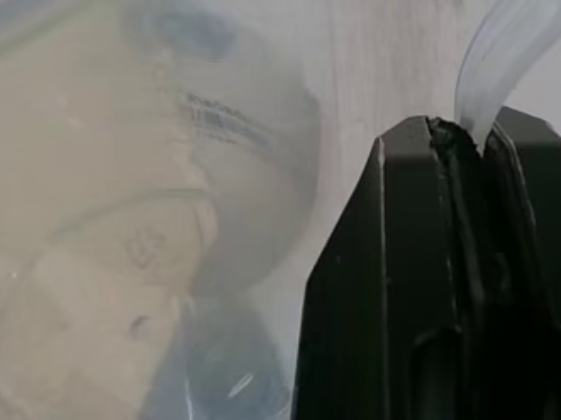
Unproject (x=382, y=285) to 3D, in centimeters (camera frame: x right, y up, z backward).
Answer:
(0.9, -0.6, -5.7)

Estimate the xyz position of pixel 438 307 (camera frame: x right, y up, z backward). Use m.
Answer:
(0.014, -0.008, -0.057)

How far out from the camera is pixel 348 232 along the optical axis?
0.063m

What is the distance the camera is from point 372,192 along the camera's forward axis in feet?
0.217

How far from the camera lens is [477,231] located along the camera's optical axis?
64 mm

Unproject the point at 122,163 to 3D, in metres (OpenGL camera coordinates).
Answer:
(-0.033, 0.010, -0.146)

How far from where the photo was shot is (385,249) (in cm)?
6.0

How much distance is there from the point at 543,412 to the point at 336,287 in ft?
0.073

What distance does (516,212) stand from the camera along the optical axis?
6.2 centimetres

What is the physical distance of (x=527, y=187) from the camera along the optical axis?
6.3cm

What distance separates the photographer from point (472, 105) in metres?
0.080

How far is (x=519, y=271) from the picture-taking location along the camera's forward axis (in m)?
0.060

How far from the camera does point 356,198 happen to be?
0.218 feet
